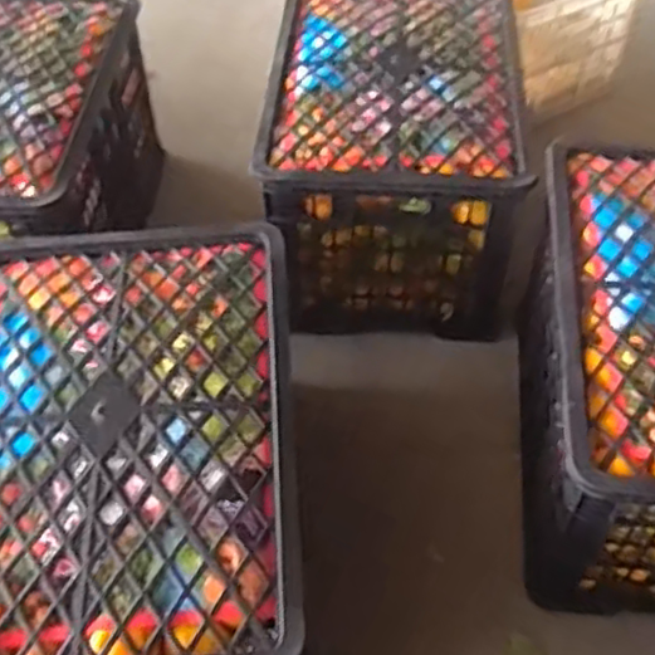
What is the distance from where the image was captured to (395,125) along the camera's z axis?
1.040 m

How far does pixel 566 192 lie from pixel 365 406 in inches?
16.22

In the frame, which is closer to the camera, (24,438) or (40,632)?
(40,632)

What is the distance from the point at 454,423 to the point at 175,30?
1.134 metres

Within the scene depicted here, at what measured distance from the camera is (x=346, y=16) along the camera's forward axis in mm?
1217

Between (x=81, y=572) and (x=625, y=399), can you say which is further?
(x=625, y=399)

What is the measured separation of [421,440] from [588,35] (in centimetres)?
84.8

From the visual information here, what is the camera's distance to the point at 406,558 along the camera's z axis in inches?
40.91

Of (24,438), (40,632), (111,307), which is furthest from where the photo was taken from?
(111,307)

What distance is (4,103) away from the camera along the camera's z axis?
109.7cm

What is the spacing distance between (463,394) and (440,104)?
40.1 cm

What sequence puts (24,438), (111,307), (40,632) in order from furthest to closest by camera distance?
(111,307)
(24,438)
(40,632)

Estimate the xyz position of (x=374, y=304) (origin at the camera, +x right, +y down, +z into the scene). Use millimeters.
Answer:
(69, -34, 1183)

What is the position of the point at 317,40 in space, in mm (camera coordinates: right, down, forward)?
(-13, -419, 1178)

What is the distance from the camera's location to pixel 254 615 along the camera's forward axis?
26.45 inches

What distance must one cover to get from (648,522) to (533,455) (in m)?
0.256

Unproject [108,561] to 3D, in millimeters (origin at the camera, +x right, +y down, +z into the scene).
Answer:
(-182, 195, 697)

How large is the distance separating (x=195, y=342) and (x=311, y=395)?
365mm

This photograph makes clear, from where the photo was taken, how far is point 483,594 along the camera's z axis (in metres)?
0.989

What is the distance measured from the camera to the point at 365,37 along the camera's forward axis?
1174mm

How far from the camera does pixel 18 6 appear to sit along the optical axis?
125.9cm

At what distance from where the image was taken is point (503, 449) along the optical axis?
3.567 feet
